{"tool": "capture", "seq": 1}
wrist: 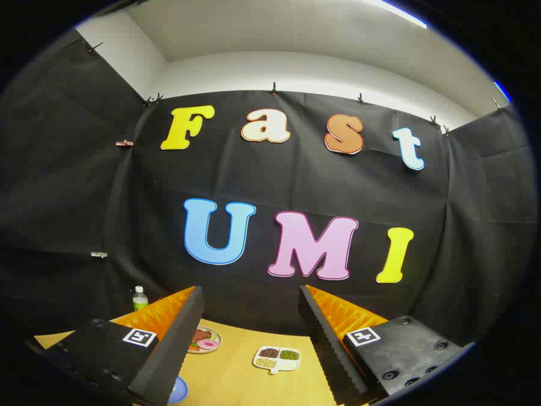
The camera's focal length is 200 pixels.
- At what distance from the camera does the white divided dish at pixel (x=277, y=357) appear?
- 48.7 centimeters.
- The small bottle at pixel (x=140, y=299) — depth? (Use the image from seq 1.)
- 54.3 centimeters.
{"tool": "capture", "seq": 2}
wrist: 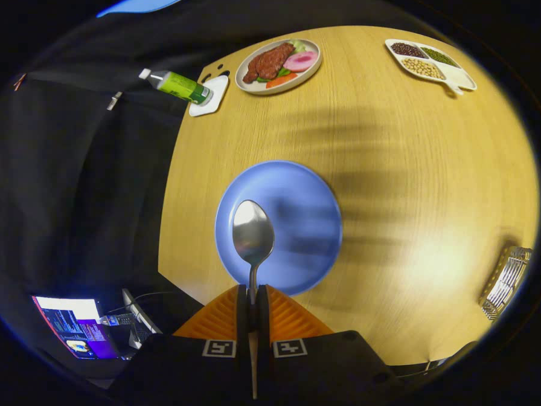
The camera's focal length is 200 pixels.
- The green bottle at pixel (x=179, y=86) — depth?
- 36.7 centimeters.
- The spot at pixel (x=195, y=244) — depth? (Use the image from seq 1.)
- 84.5 centimeters.
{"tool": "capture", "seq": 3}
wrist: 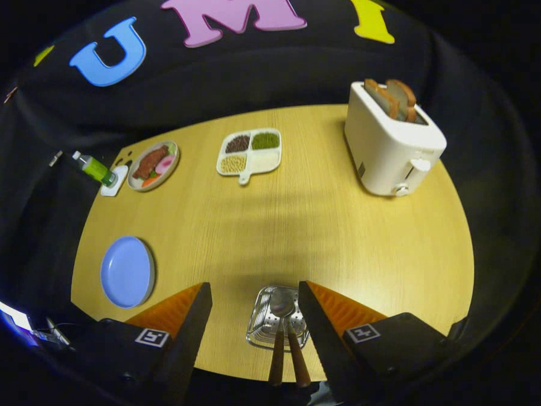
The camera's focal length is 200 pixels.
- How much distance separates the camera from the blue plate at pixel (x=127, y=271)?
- 36.7 centimeters.
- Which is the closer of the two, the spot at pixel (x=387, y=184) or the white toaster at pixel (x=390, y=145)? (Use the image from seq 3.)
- The white toaster at pixel (x=390, y=145).
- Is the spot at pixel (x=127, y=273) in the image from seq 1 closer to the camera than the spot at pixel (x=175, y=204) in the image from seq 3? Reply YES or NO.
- NO.
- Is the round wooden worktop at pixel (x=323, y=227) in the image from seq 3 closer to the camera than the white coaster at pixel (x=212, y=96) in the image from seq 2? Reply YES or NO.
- YES.
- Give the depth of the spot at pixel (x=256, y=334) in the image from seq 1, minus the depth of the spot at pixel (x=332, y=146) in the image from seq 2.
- 40.9 centimeters.
